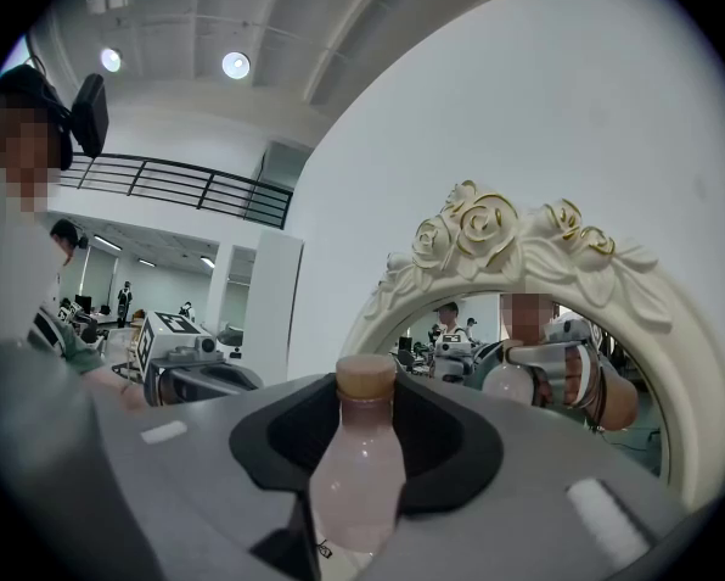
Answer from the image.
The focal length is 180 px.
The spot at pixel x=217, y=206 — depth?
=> 2721 mm
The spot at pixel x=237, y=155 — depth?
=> 2974 mm
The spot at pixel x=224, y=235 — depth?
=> 2610 mm
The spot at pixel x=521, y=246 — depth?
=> 101 mm
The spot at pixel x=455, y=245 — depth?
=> 143 mm
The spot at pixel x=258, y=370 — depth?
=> 885 mm
